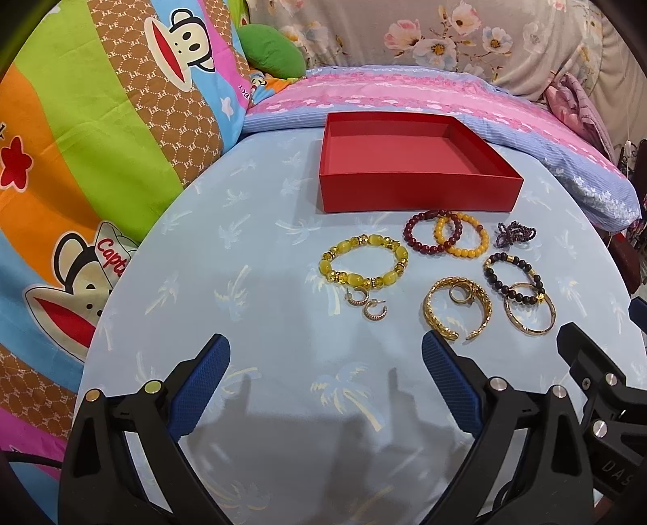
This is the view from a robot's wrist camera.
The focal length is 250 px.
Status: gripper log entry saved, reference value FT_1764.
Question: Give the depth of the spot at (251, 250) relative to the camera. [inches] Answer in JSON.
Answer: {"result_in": 9.7}

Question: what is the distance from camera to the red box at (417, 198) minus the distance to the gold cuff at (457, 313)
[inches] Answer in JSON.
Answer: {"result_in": 2.8}

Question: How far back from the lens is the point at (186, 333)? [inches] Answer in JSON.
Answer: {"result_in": 7.4}

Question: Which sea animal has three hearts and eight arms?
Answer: An octopus

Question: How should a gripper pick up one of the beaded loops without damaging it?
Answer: Grip it gently by a few beads and lift slowly so the string isn't stretched.

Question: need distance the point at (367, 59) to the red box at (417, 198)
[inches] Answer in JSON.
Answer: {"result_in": 43.8}

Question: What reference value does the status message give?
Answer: The reference value is FT_1764.

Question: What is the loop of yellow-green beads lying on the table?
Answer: A beaded bracelet

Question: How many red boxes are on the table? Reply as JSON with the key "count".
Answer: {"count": 1}

